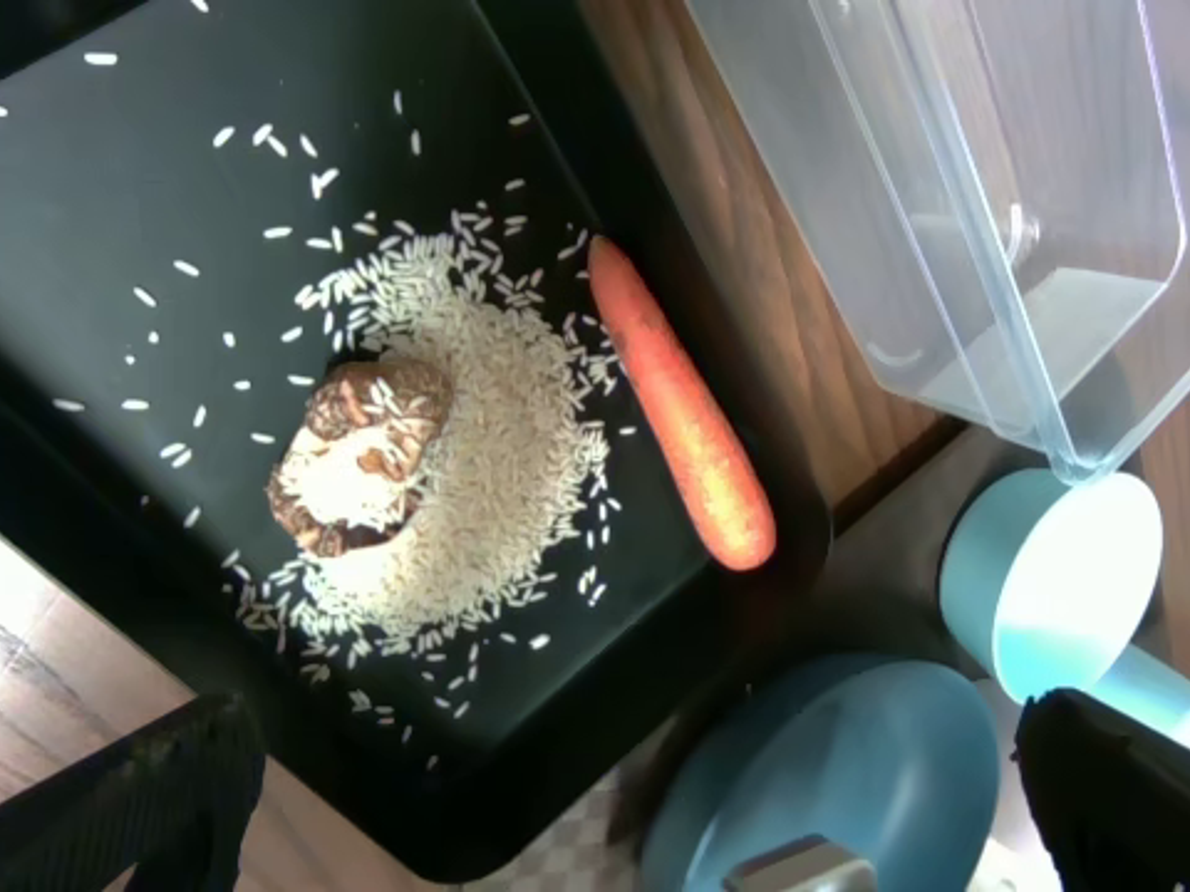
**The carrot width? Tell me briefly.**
2.4cm

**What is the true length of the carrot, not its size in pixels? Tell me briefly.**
Probably 13.1cm.

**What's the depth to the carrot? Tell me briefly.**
I'd say 28.4cm.

